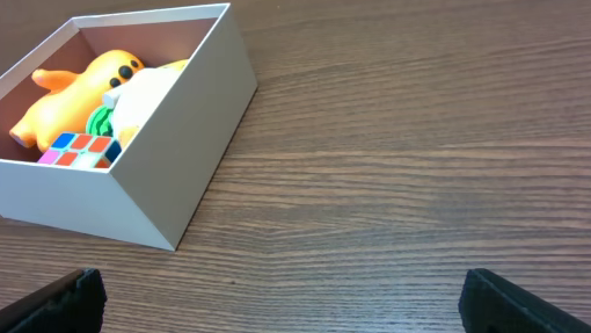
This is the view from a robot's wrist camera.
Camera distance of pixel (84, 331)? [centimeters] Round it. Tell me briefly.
9cm, roughly.
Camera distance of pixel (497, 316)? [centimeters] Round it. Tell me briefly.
8cm, roughly.
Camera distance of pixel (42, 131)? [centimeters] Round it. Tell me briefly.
31cm, roughly.
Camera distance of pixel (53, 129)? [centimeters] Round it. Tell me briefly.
31cm, roughly.
